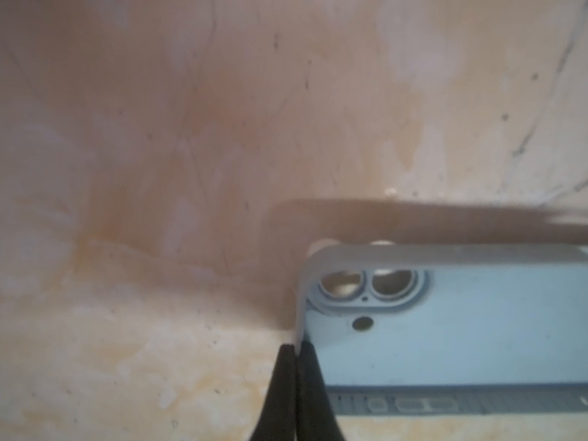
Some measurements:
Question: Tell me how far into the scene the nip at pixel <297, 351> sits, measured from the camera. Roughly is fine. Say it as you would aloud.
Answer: Eighty-eight millimetres.

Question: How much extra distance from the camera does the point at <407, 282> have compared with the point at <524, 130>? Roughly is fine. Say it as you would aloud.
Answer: Twenty millimetres.

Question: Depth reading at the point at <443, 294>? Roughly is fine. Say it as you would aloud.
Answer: Ninety-two millimetres.

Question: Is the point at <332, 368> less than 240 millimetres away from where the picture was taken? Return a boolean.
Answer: True

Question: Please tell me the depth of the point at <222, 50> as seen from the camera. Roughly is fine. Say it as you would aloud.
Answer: Sixty-five millimetres.

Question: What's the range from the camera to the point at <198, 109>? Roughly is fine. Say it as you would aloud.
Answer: Seventy-two millimetres.

